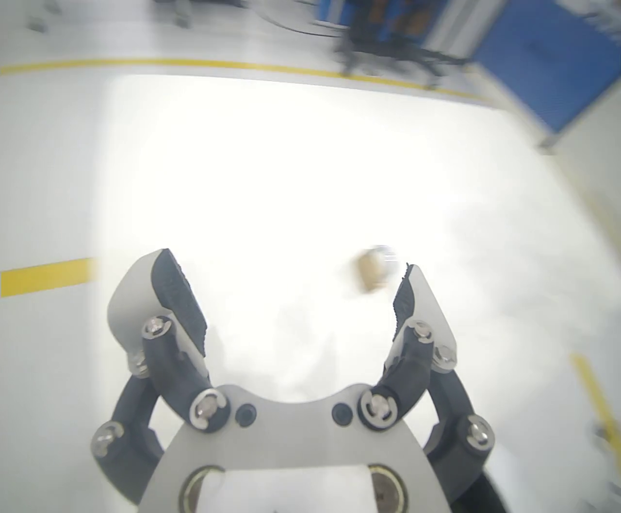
**Question:** What's the z-distance of point (106, 64) from the camera?
**Answer:** ~133.2 cm

**Question:** What depth would a depth sensor at the camera report for point (285, 194)?
**Answer:** ~31.1 cm

**Question:** Tell me the distance from the viewpoint to point (267, 88).
**Answer:** ~40.3 cm

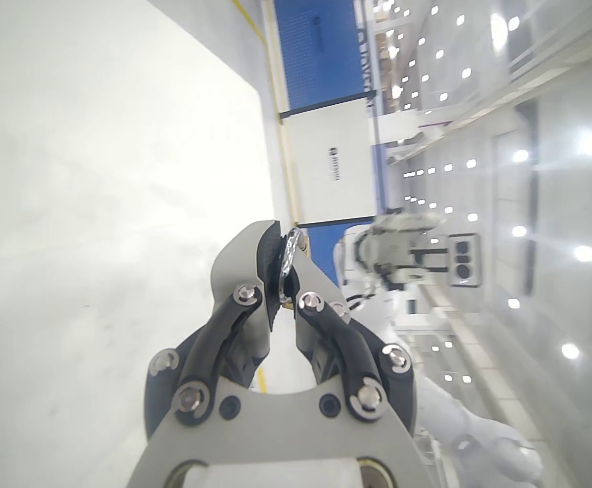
**Question:** What's the z-distance of point (126, 167) from the camera?
**Answer:** ~24.9 cm

**Question:** What depth would a depth sensor at the camera report for point (60, 60)?
**Answer:** ~18.3 cm

**Question:** Tell me the distance from the viewpoint to point (547, 335).
**Answer:** ~364.1 cm

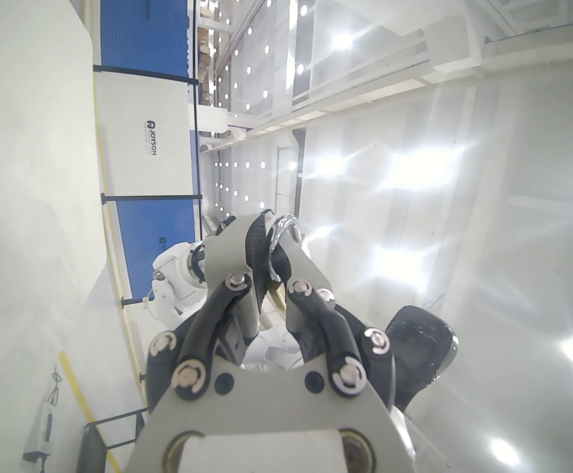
**Question:** What's the z-distance of point (143, 353) from the camera?
**Answer:** ~354.7 cm

**Question:** What depth would a depth sensor at the camera report for point (171, 235)?
**Answer:** ~303.5 cm

**Question:** Tell me the distance from the viewpoint to point (480, 177).
**Answer:** ~304.4 cm

